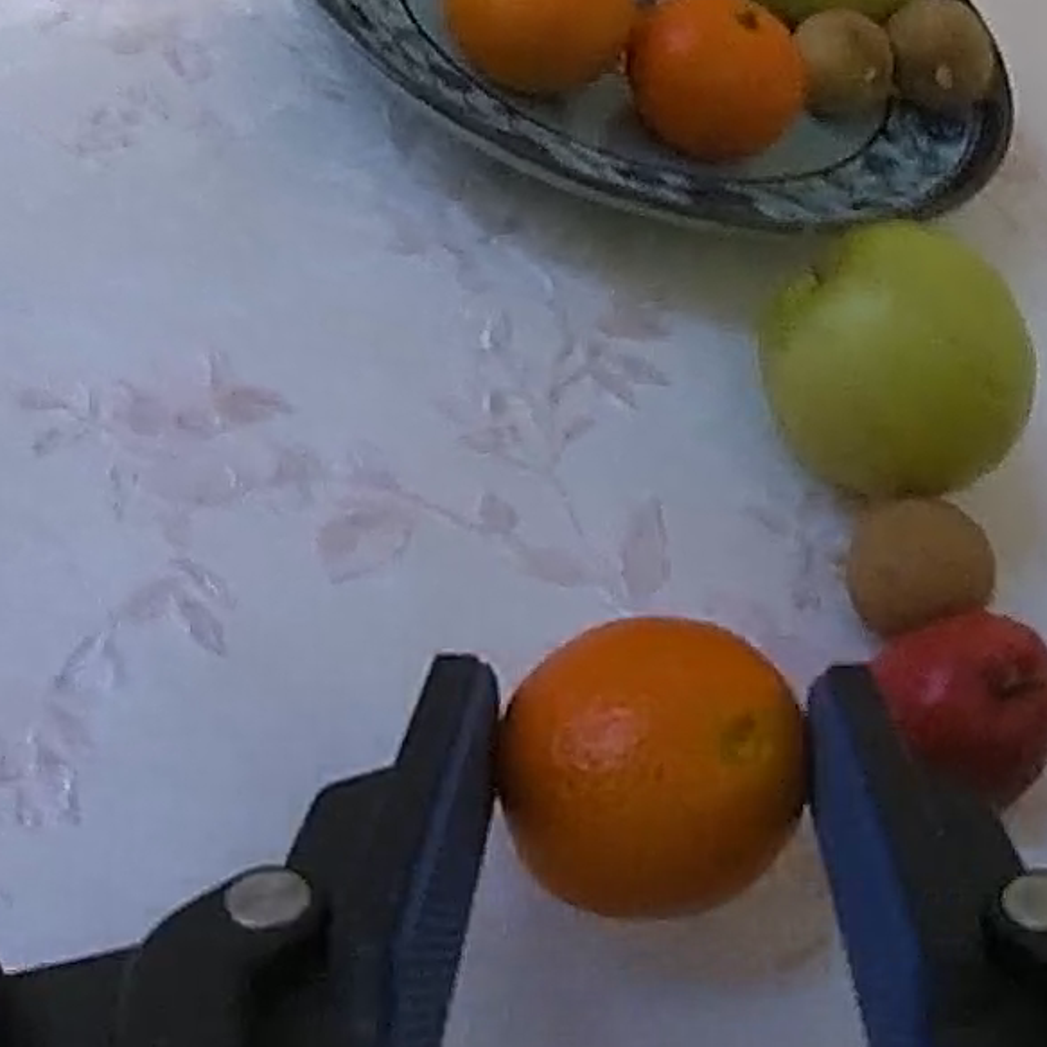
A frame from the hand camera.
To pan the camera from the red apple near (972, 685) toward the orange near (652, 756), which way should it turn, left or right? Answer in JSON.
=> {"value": "left"}
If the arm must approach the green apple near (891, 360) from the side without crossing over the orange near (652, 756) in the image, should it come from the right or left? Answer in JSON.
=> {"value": "right"}
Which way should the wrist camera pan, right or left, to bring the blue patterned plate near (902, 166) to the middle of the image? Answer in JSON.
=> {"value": "right"}
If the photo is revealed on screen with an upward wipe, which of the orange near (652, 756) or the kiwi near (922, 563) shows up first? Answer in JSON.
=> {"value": "the orange"}
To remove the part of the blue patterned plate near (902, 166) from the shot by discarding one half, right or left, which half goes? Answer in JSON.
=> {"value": "right"}
